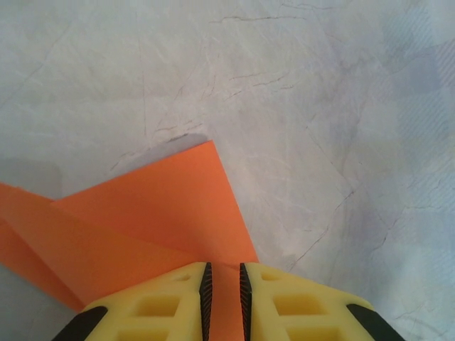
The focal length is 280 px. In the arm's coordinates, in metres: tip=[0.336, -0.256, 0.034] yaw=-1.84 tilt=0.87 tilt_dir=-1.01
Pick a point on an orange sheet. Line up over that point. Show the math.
Orange sheet: at (166, 216)
Spot straight below the gripper: (216, 274)
Gap right in the image: about -0.021 m
Gap up in the image: about 0.020 m
Image right, in the arm's axes = (cos(yaw), sin(yaw)) = (cos(-1.84), sin(-1.84)) = (-0.266, -0.964)
Image up, in the arm's axes = (-sin(yaw), cos(yaw)) = (0.964, -0.266)
Move = gap right * image right + gap up * image up = -0.021 * (-0.266, -0.964) + 0.020 * (0.964, -0.266) = (0.025, 0.015) m
Target = tip + move = (0.336, -0.256) + (0.025, 0.015) = (0.361, -0.241) m
Distance to move = sqrt(0.025^2 + 0.015^2) = 0.029 m
Lined up before the move (within 0.02 m)? 0.029 >= 0.02, so no
